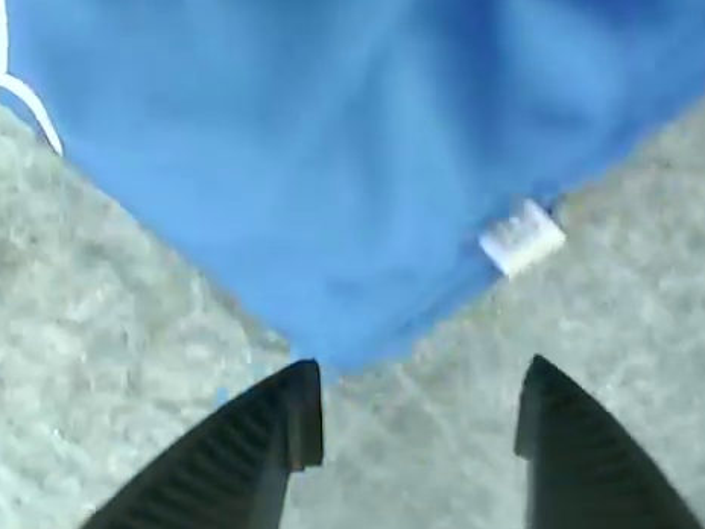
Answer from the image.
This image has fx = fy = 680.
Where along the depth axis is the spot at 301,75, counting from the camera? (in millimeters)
172 millimeters or so.
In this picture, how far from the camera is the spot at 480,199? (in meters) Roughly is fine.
Roughly 0.17 meters.
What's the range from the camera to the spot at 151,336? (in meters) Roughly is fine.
Roughly 0.21 meters from the viewpoint.
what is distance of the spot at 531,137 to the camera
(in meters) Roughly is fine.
Looks like 0.16 meters.
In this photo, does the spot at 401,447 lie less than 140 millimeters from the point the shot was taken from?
no
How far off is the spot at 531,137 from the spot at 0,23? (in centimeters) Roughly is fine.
Around 13 centimeters, point to point.
